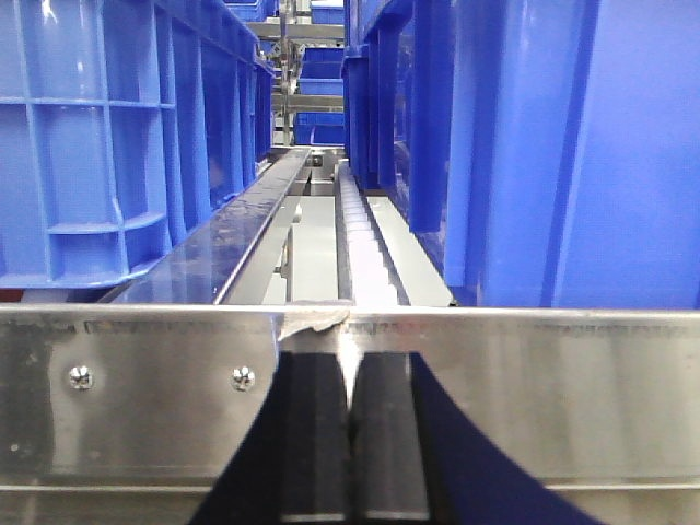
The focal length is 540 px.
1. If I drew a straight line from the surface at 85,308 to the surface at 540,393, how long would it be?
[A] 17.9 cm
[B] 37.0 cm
[A]
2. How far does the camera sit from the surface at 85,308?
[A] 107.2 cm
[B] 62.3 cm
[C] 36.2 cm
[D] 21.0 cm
[D]
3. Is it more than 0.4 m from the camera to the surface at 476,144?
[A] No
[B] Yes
[A]
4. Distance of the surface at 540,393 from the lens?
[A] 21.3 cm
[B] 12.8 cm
[A]
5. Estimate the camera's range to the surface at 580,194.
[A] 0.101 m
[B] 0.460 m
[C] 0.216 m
[C]
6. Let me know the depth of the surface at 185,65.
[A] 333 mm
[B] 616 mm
[A]
